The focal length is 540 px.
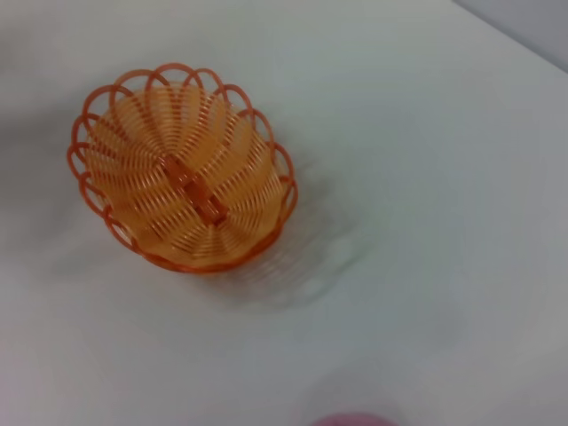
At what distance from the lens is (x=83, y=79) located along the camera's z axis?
464mm

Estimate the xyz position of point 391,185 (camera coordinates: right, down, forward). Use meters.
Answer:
(0.070, -0.020, 0.371)

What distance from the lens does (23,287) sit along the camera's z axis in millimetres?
357

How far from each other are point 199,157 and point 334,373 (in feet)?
0.593

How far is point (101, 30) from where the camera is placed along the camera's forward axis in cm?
49.9

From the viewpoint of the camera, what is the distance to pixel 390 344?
0.311m

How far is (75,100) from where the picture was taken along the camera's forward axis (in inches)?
17.75

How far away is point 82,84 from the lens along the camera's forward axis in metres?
0.461

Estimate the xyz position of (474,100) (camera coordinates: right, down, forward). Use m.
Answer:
(0.138, -0.085, 0.406)

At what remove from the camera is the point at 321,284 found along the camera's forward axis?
1.102 feet

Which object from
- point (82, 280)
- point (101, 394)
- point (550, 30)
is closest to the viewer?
point (101, 394)

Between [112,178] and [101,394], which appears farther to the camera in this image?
[112,178]

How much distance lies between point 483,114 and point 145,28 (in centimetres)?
30.5

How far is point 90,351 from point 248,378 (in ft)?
0.325

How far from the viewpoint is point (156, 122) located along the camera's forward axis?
1.325ft

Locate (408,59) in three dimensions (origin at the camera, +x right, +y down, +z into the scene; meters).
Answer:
(0.096, -0.126, 0.438)

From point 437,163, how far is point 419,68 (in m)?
0.096

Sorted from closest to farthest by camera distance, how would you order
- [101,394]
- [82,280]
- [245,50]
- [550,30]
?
[101,394] < [82,280] < [550,30] < [245,50]

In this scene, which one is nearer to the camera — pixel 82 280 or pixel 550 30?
pixel 82 280

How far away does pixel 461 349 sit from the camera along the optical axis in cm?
30.6

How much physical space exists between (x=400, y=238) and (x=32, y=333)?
0.240 meters

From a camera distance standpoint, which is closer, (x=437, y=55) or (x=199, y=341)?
(x=199, y=341)
